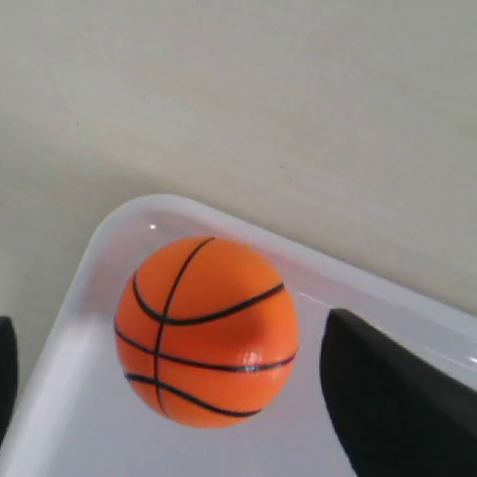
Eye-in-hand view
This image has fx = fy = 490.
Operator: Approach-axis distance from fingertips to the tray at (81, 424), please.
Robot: approx. 0.058 m
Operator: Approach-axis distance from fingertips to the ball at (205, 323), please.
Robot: approx. 0.013 m
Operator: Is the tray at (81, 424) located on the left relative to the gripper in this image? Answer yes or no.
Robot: yes
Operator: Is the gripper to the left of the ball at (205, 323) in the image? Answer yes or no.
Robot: yes
